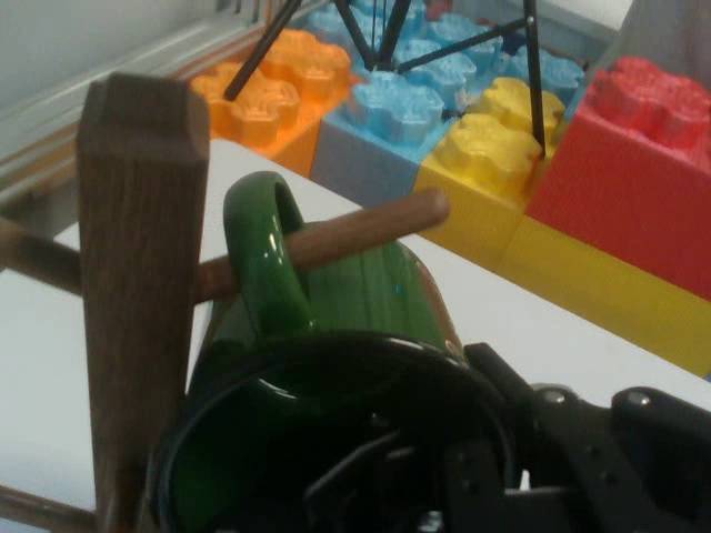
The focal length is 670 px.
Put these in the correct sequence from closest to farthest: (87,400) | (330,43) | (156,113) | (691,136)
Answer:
(156,113)
(87,400)
(691,136)
(330,43)

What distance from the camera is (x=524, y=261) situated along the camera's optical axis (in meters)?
0.93

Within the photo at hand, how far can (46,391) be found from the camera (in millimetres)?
451

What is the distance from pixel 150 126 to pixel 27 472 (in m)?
0.36

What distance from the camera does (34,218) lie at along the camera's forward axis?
0.83 metres

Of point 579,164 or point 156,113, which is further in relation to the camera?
point 579,164

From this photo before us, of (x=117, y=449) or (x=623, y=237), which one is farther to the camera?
(x=623, y=237)

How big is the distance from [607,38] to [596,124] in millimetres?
536

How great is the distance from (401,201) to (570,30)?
122.5 cm

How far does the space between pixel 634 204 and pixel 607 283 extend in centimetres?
12.4

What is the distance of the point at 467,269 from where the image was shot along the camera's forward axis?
640 millimetres

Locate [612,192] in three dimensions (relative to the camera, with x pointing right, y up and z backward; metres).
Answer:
(0.310, 0.088, -0.819)

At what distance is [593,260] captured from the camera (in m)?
0.88

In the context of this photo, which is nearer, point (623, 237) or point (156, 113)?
point (156, 113)

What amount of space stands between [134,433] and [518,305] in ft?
1.58

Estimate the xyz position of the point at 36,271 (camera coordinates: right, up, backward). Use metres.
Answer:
(-0.070, -0.001, -0.147)

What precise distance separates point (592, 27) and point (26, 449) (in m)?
1.16

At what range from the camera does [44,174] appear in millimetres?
689

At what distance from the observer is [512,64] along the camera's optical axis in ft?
3.92

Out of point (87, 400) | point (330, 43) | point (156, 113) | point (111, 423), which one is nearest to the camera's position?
point (156, 113)

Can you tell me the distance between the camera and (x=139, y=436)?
18.4cm

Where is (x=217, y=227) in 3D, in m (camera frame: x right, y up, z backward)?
(-0.124, 0.034, -0.600)

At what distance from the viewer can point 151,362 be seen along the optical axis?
0.16 meters
